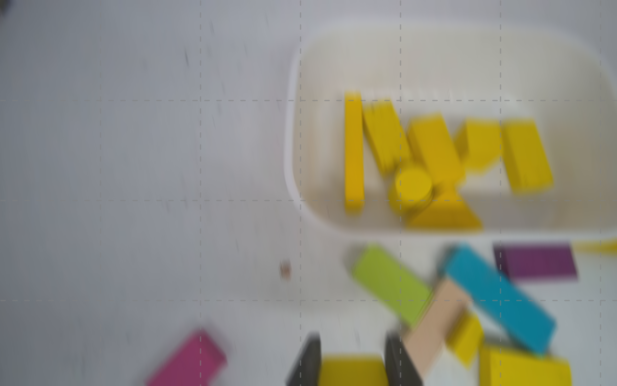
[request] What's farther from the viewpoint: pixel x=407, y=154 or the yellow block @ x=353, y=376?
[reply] pixel x=407, y=154
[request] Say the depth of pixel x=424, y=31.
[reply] 0.194 metres
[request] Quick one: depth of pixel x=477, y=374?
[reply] 0.168 metres
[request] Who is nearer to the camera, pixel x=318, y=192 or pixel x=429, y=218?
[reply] pixel x=429, y=218
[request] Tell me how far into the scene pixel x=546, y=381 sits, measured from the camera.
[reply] 0.148 metres
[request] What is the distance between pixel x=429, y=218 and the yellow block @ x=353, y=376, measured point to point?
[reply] 0.148 metres
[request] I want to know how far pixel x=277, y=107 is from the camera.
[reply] 0.250 metres
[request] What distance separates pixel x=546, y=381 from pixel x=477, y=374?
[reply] 0.046 metres
